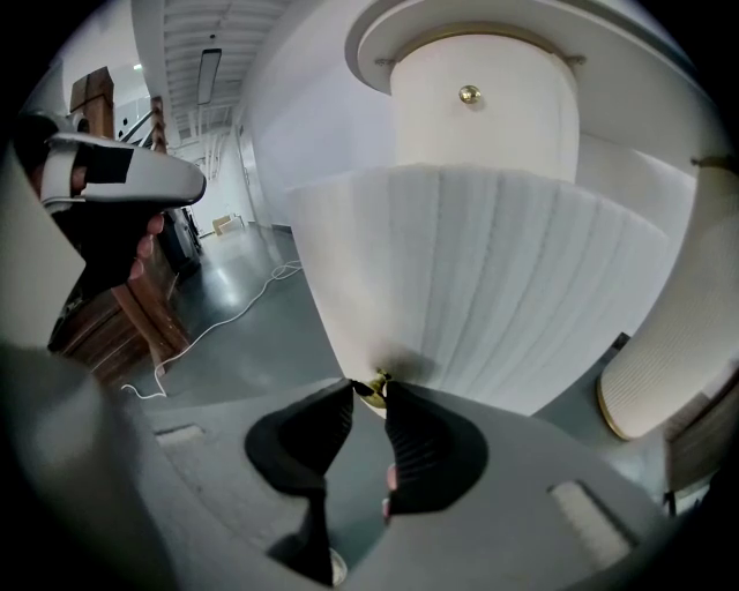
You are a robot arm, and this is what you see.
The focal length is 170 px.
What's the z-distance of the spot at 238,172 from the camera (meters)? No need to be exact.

2.6 m.

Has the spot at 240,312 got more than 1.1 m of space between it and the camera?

No.

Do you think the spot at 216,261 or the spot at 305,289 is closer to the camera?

The spot at 305,289.

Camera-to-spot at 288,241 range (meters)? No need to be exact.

1.7 m.

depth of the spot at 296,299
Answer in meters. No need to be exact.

0.8 m.

